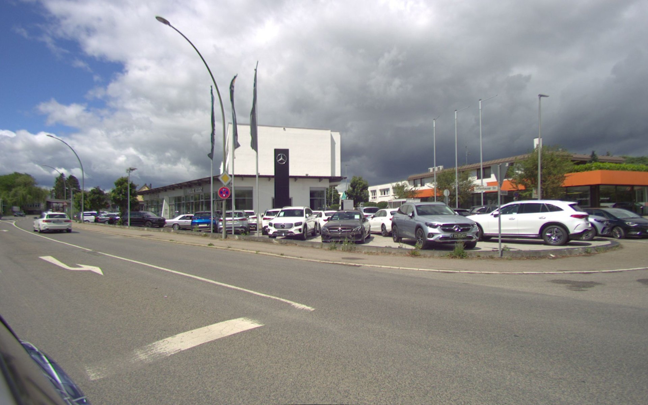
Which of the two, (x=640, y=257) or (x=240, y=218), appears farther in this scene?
(x=240, y=218)

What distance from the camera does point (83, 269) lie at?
8639 millimetres

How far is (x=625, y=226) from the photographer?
1744 cm

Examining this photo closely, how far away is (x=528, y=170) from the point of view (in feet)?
103

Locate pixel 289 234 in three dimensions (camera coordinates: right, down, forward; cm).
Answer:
(-140, 152, 1593)

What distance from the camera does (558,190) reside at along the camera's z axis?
29.9m

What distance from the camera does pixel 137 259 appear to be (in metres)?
10.8

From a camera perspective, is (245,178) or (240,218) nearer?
(240,218)

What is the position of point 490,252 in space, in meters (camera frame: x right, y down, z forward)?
(5.32, 1.53, 10.42)

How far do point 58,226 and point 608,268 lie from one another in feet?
92.1

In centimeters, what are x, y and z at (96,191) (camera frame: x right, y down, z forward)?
(-3105, -135, 4697)

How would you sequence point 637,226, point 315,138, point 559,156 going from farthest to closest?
point 315,138
point 559,156
point 637,226

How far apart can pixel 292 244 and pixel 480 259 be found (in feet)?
23.5

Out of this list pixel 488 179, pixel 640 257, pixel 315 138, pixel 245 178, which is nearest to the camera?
pixel 640 257

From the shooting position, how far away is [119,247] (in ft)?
48.0

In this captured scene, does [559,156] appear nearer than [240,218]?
No

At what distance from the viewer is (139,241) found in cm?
1863

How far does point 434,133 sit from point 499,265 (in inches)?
858

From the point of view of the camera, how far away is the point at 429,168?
201ft

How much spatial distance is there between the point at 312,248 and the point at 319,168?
91.4ft

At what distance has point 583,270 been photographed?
8.28 meters

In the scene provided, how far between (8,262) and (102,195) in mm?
43682

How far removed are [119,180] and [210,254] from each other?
92.3 ft
